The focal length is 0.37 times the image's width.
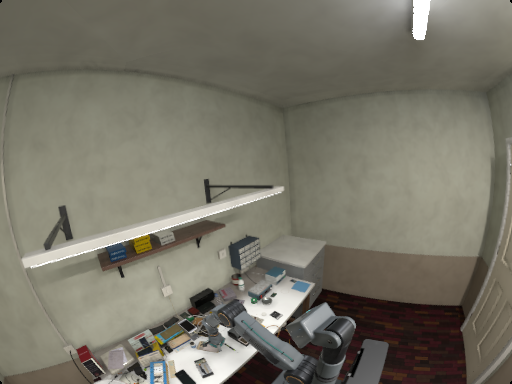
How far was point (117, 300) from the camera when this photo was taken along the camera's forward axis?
90.4cm

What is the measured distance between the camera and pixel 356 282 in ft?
7.009

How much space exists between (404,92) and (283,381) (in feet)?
8.542

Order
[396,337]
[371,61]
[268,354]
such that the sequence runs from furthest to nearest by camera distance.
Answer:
[396,337], [371,61], [268,354]

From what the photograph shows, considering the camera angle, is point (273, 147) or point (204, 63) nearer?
point (204, 63)

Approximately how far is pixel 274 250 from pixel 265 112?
1.596m

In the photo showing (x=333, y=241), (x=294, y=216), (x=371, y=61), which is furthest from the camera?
(x=294, y=216)

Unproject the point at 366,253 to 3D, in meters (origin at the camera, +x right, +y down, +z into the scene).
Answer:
(1.370, 0.763, 2.023)

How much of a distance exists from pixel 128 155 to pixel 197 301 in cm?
120.7

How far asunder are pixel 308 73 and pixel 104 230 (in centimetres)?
189.2

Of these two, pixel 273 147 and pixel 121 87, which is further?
pixel 273 147

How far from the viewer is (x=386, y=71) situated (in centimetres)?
112.8

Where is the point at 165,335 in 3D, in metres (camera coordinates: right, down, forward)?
(-0.624, 0.990, 0.958)

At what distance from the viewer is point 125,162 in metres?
1.003

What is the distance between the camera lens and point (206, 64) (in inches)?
43.46

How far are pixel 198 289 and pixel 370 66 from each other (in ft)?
7.668

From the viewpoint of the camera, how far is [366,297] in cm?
204.9

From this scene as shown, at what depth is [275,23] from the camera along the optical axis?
719 millimetres

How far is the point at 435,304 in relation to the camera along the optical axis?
4.558 ft

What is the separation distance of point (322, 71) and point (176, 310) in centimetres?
230.1

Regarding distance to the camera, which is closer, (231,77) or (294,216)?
(231,77)

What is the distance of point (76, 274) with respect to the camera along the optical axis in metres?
0.711

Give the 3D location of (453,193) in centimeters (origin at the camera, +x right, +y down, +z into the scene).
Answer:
(211.4, 1.6, 126.9)
